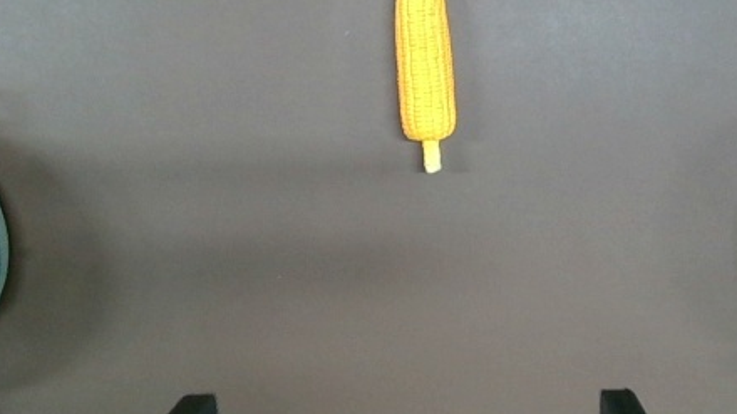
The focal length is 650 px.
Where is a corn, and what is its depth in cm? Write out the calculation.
Position in the image: (422, 34)
Edges: (397, 53), (451, 50)
Apparent span = √((451 - 397)² + (53 - 50)²) = 54 px
Real span ≈ 4.6 cm
Distance from the camera = focal length · real span / apparent span = 650 · 4.6 / 54 = 55.4 cm
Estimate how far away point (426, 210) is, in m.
0.61
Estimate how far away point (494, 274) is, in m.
0.62
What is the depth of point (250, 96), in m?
0.60
